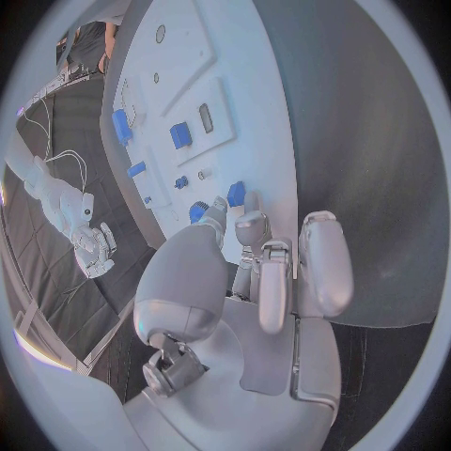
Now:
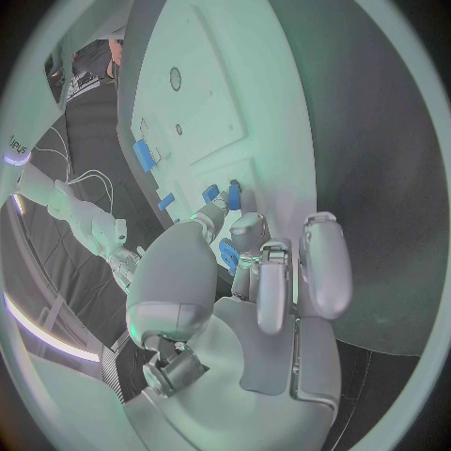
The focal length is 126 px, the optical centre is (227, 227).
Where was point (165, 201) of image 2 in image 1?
[134, 169]
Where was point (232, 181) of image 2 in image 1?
[201, 107]
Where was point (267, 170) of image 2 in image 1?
[235, 86]
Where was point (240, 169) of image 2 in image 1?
[208, 91]
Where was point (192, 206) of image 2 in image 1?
[162, 172]
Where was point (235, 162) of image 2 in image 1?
[204, 86]
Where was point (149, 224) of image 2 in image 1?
[125, 226]
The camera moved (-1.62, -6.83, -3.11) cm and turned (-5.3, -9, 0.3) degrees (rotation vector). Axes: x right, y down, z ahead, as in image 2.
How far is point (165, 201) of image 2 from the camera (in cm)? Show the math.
In image 1: (134, 169)
Lens distortion: too large to triangulate
Depth: about 24.9 cm
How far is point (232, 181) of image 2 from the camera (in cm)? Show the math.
In image 1: (201, 107)
Lens distortion: too large to triangulate
Depth: about 13.0 cm
